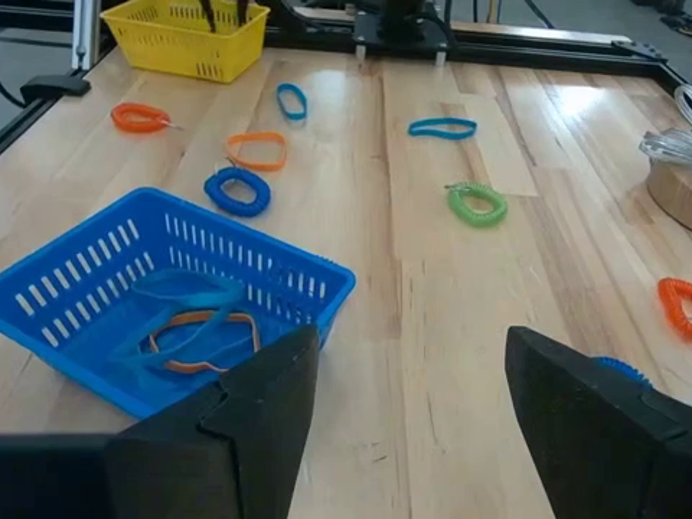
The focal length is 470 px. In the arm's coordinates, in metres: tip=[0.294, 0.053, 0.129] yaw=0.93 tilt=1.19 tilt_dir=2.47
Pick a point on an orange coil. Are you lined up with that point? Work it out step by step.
Orange coil: at (676, 290)
Where the gripper would land if lowered straight down: below the picture
Error right in the picture ≈ 0.217 m
Error up in the picture ≈ 0.167 m
Picture right, in the arm's axes = (cos(yaw), sin(yaw)) = (cos(0.93), sin(0.93)) = (0.598, 0.802)
Picture up, in the arm's axes = (-sin(yaw), cos(yaw)) = (-0.802, 0.598)
Move = error right × picture right + error up × picture up = 0.217 × (0.598, 0.802) + 0.167 × (-0.802, 0.598) = (-0.004, 0.274) m
New position = tip + move = (0.294, 0.053) + (-0.004, 0.274) = (0.290, 0.327) m
Length of the move = √((-0.004)² + 0.274²) = 0.274 m
Lined up (within 0.02 m)? 0.274 ≥ 0.02, so no
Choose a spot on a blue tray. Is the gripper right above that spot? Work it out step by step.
Blue tray: at (58, 303)
Where the gripper would land if lowered straight down: below the picture
Error right in the picture ≈ -0.178 m
Error up in the picture ≈ 0.102 m
Picture right, in the arm's axes = (cos(yaw), sin(yaw)) = (cos(0.93), sin(0.93)) = (0.598, 0.802)
Picture up, in the arm's axes = (-sin(yaw), cos(yaw)) = (-0.802, 0.598)
Move = error right × picture right + error up × picture up = -0.178 × (0.598, 0.802) + 0.102 × (-0.802, 0.598) = (-0.188, -0.082) m
New position = tip + move = (0.294, 0.053) + (-0.188, -0.082) = (0.106, -0.029) m
Length of the move = √((-0.188)² + (-0.082)²) = 0.205 m
Lined up (within 0.02 m)? 0.205 ≥ 0.02, so no
